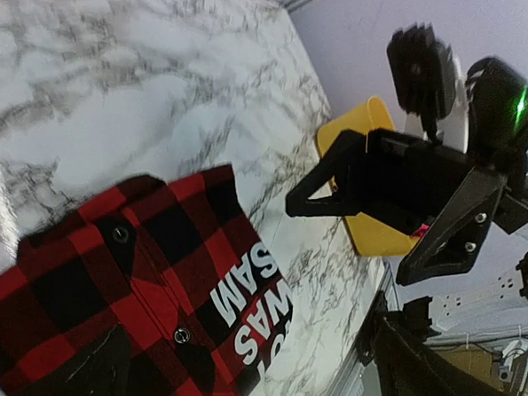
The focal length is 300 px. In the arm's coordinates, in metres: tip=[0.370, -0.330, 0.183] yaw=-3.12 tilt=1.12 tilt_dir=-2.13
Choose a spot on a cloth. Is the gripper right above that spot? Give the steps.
Cloth: pixel (168, 262)
Going straight down, the gripper lands at: (95, 321)
Error right in the image: about 0.037 m
Error up in the image: about 0.049 m
Image right, in the arm's axes = (cos(yaw), sin(yaw)) = (cos(-3.12), sin(-3.12)) = (-1.000, -0.022)
Image up, in the arm's axes = (-sin(yaw), cos(yaw)) = (0.022, -1.000)
Move = error right * image right + error up * image up = 0.037 * (-1.000, -0.022) + 0.049 * (0.022, -1.000) = (-0.036, -0.050) m
New position = tip + move = (0.370, -0.330) + (-0.036, -0.050) = (0.334, -0.380) m
Length of the move = sqrt((-0.036)^2 + (-0.050)^2) = 0.062 m
Lined up (within 0.02 m)? 0.062 >= 0.02, so no
